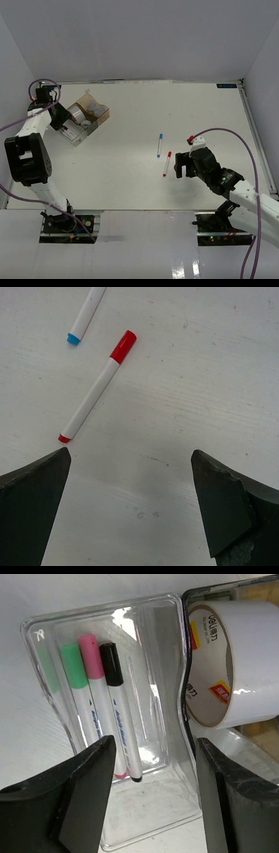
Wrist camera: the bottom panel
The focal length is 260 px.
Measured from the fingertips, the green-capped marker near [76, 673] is 8.1 centimeters away.
